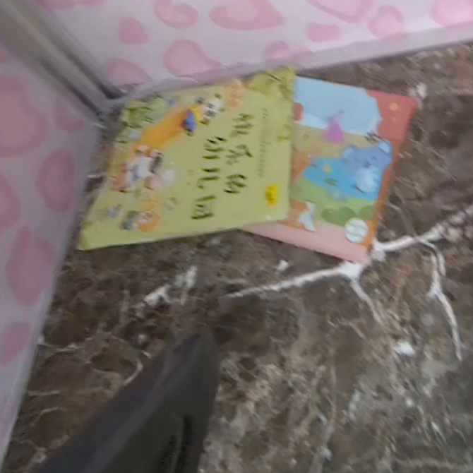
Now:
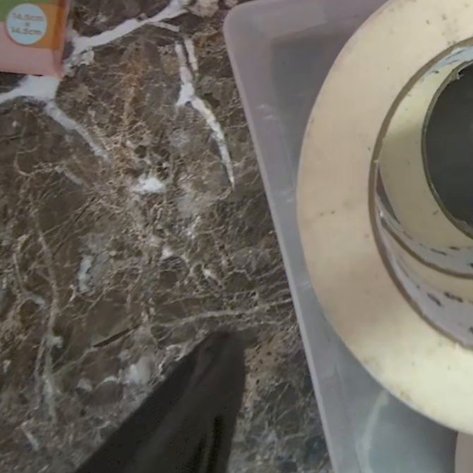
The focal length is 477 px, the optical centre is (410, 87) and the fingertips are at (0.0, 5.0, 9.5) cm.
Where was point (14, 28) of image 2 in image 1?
[348, 231]
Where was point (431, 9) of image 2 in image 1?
out of view
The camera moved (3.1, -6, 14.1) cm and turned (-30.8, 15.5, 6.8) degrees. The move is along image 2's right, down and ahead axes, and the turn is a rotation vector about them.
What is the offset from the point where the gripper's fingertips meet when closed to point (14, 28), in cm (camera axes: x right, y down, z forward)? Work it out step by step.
Same point in image 1: (348, 231)
Lens distortion: small
With the camera's turn undone = (348, 231) rotated by (30.8, -15.5, -6.8) degrees = (211, -17)
Disparity in x = 211 - 14 = 197 px
Pixels from centre = 211 - 410 = -199 px
Depth = (focal length * move right - pixels from centre * move ahead) / disparity = (477 * 3.1 - (-199) * 14.1) / 197 = (1478.7 - (-2805.9)) / 197 = 4284.6 / 197 = 21.7 cm
Right of the camera: about -18.0 cm
Down from the camera: about -2.5 cm
Offset = (right, down, depth) - fingertips = (-18.0, -2.5, 21.7) - (0.0, 5.0, 9.5) = (-18.0, -7.5, 12.2) cm
Between the fingers? no
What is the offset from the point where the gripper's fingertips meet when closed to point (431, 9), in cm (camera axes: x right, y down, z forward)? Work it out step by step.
Same point in image 1: out of view, so can't triangulate
Depth: about 12.8 cm
Right of the camera = (x - centre x) * depth / focal length = (431 - 410) * 12.8 / 477 = 0.6 cm
Down from the camera = (y - centre y) * depth / focal length = (9 - 87) * 12.8 / 477 = -2.1 cm
Offset = (right, down, depth) - fingertips = (0.6, -2.1, 12.8) - (0.0, 5.0, 9.5) = (0.6, -7.1, 3.3) cm
Between the fingers? no
